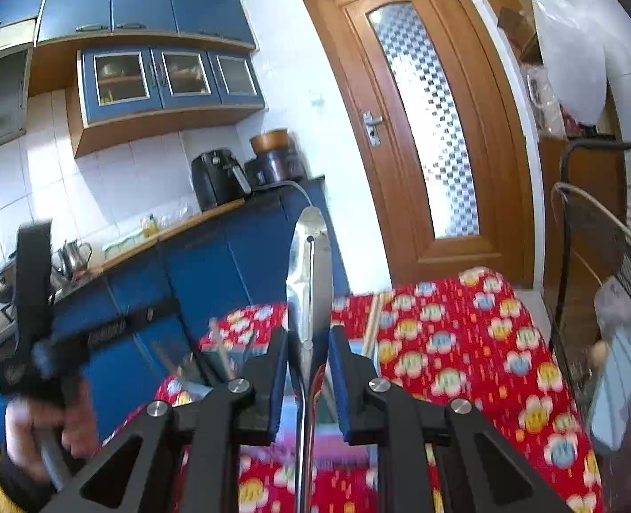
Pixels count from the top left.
Answer this for the image: the spot at pixel (281, 297) closer to the camera than the spot at pixel (212, 362)?
no

Judging from the image, how far is the spot at pixel (210, 261) from the spot at pixel (425, 251), in mm? Answer in a sentence.
Measured point to point, the spot at pixel (210, 261) and the spot at pixel (425, 251) are 1082 millimetres apart.

The spot at pixel (210, 261) — depth, in mm? Answer in a sentence.
Measured from the camera, the spot at pixel (210, 261) is 895 millimetres away.

How far apart are the spot at pixel (212, 362) and the spot at pixel (281, 297) in real space, point to point, in mm? Answer in a sentence.
The distance of the spot at pixel (212, 362) from the spot at pixel (281, 297) is about 939 millimetres.

Checking: how far is the spot at pixel (425, 251) from my camera right now, in mm? Answer in a sentence.
Measured from the camera, the spot at pixel (425, 251) is 1391 millimetres away.

